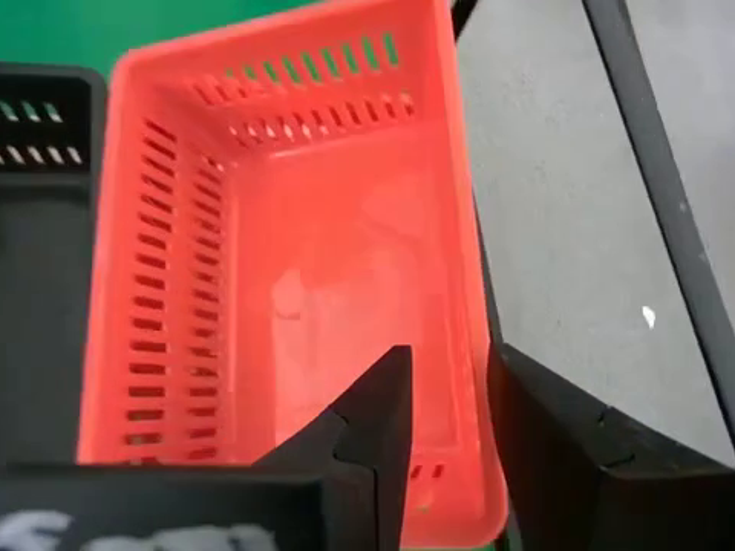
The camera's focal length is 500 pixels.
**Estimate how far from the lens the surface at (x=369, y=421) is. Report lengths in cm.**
6.9 cm

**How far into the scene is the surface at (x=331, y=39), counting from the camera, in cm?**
17.3 cm

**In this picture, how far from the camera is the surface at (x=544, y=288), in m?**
1.177 m

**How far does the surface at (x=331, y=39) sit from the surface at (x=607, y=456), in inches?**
6.3 in

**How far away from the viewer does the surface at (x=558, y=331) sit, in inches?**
45.5 in

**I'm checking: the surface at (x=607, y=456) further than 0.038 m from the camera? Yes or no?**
Yes

